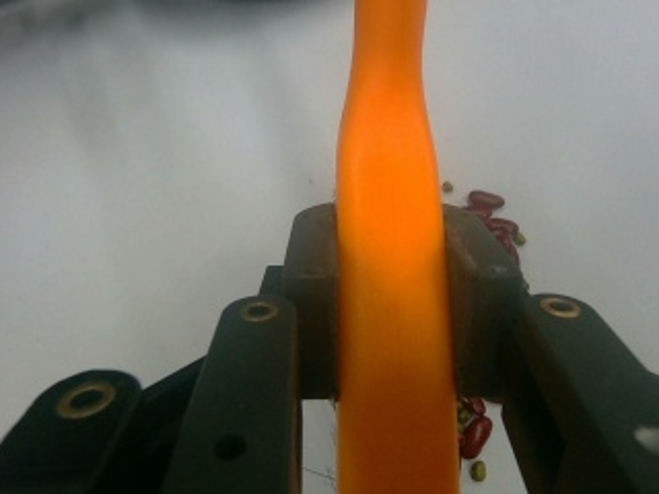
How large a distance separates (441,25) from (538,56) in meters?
0.052

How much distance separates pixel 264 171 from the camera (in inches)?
8.47

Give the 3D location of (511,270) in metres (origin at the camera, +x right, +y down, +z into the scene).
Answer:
(0.030, 0.004, 0.073)

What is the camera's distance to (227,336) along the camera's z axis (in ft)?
0.221

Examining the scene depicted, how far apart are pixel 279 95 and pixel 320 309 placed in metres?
0.180

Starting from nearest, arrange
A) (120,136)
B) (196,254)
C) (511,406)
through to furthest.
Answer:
(511,406) → (196,254) → (120,136)

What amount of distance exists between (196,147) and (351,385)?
180 mm

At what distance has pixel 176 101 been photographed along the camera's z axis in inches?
9.43

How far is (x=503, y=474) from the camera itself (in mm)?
154

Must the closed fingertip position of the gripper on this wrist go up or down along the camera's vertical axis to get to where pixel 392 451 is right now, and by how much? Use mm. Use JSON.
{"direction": "down", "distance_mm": 28}

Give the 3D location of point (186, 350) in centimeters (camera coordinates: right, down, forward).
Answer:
(-5.9, 4.3, 18.9)

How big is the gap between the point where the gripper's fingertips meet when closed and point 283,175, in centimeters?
11.5

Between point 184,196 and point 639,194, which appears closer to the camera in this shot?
point 639,194

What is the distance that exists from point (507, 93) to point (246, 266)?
0.486ft

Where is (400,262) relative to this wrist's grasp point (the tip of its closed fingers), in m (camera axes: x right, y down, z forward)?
(-0.001, -0.004, -0.033)

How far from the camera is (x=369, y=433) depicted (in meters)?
0.076

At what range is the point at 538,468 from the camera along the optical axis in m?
0.064

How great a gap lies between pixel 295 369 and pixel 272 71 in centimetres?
21.0

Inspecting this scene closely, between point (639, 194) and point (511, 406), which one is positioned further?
point (639, 194)

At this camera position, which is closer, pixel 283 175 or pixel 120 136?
pixel 283 175

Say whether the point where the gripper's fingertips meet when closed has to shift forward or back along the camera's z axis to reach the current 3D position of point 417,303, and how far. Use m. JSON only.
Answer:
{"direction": "back", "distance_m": 0.032}

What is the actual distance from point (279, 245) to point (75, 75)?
0.543ft

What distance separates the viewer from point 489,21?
0.229 m

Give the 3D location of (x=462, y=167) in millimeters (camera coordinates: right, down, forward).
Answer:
(60, -36, 200)

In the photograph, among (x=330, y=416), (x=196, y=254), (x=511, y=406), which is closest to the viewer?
(x=511, y=406)

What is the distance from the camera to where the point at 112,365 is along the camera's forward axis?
191 mm

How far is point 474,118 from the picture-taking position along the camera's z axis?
20.9cm
